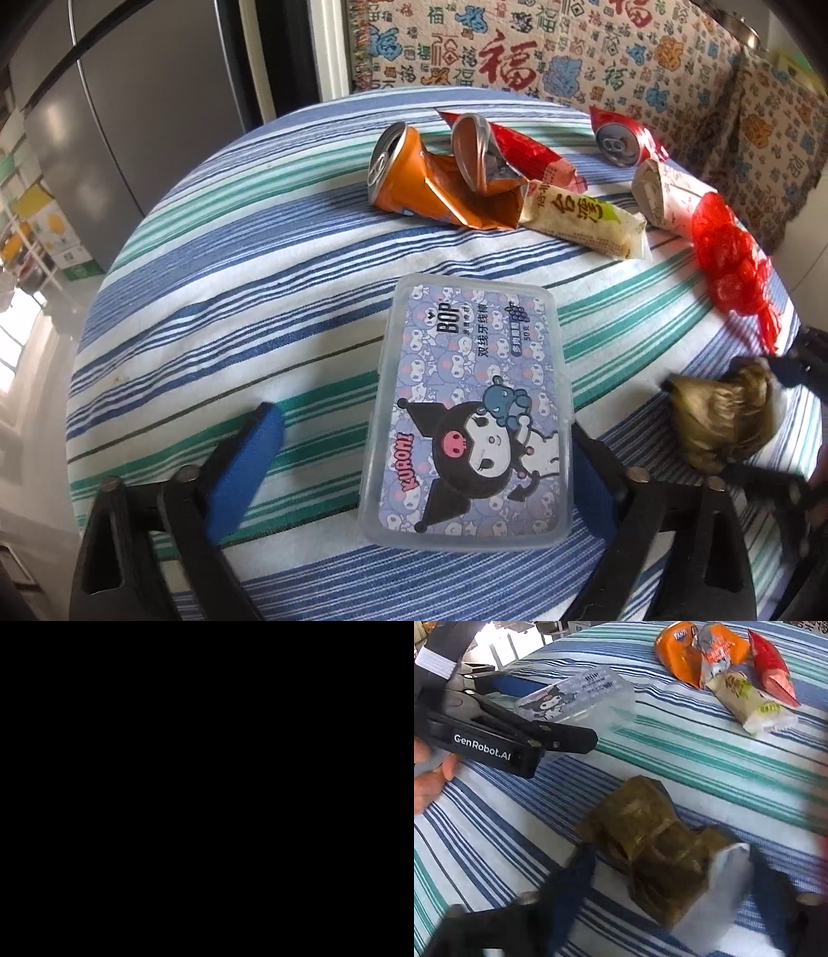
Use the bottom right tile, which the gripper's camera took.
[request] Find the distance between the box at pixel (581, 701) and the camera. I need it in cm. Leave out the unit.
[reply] 18.1
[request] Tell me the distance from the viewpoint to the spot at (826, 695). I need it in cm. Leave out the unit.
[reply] 19.2
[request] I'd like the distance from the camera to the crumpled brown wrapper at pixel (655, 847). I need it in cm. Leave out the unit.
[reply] 10.2
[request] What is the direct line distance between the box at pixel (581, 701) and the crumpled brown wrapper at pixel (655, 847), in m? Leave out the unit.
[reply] 0.123
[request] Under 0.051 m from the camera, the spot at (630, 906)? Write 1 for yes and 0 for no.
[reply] 0
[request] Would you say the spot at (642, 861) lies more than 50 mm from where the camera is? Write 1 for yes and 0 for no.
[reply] 1
